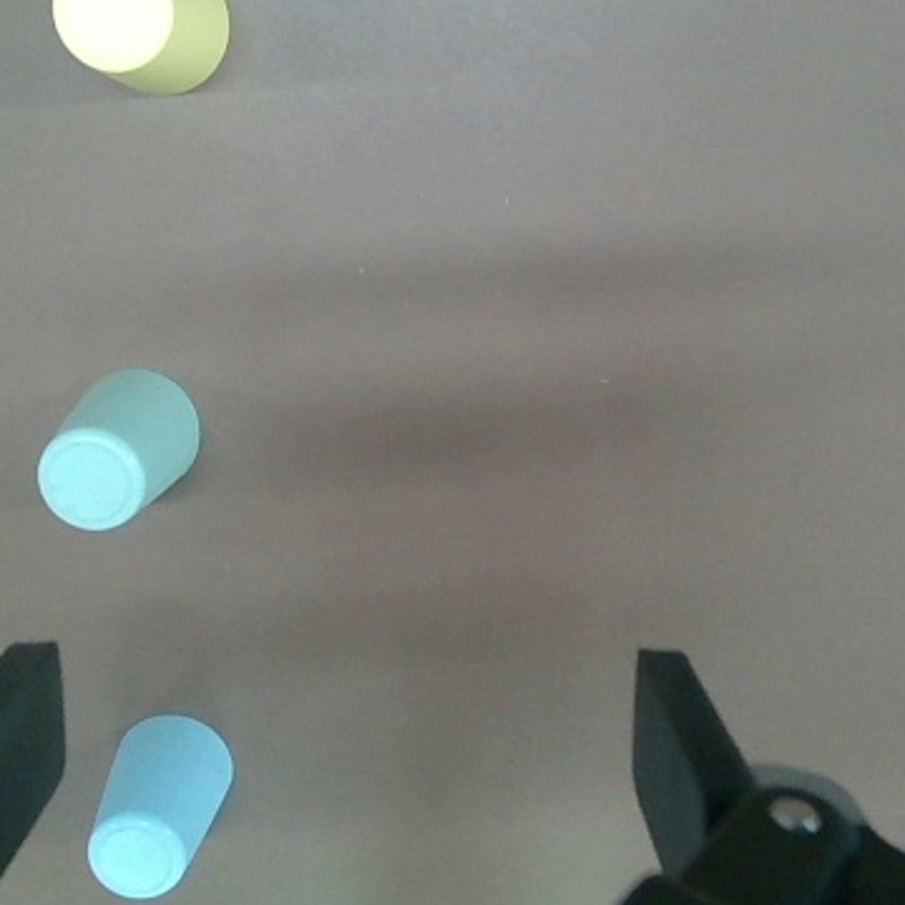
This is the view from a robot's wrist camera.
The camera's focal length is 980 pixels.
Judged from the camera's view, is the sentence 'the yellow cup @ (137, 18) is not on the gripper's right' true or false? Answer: true
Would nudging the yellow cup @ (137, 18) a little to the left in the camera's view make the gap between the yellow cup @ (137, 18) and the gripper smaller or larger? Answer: larger
